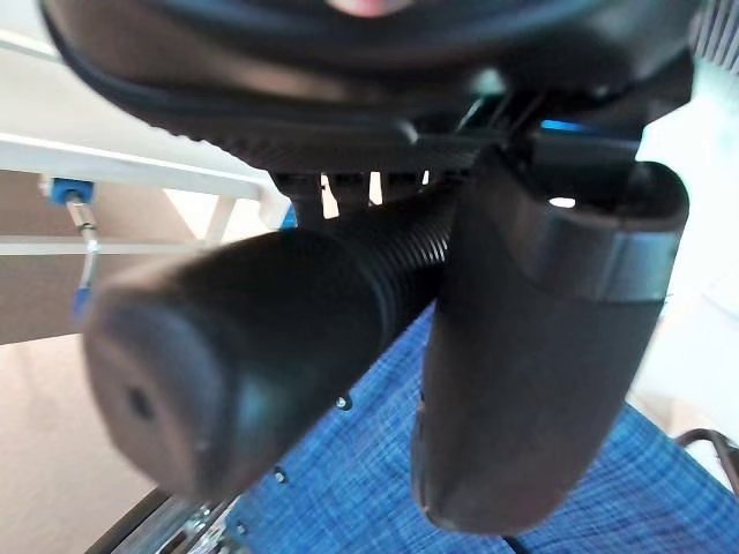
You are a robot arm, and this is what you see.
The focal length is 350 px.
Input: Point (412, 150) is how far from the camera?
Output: 6.6 centimetres
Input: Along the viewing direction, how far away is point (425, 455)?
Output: 6.4 centimetres
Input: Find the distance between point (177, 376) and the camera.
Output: 4.0 centimetres
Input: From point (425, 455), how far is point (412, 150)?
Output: 5.7 centimetres
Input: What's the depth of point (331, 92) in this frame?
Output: 4.8 centimetres
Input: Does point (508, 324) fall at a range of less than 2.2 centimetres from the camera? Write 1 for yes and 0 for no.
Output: 0
